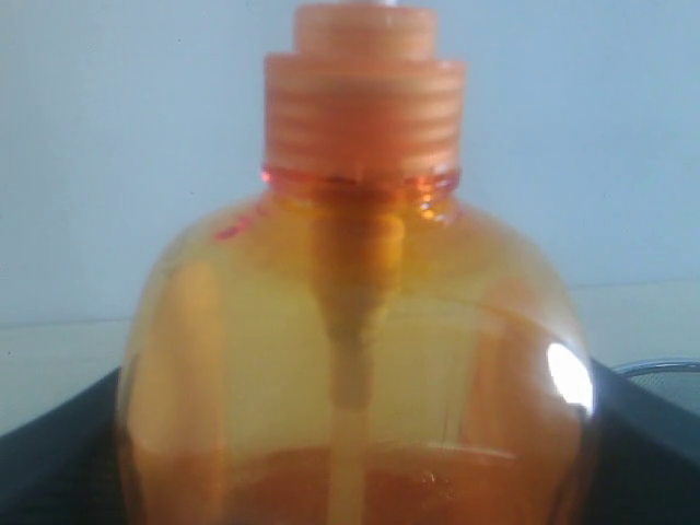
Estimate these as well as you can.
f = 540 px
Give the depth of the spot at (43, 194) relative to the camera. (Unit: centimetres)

42.1 centimetres.

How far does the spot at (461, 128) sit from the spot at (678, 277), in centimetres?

30.2 centimetres.

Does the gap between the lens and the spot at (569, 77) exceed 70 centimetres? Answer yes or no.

No.

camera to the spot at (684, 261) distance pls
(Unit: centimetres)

55.5 centimetres.

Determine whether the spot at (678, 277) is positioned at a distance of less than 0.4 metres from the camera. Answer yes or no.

No.

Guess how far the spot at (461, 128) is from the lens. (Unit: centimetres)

45.9 centimetres.

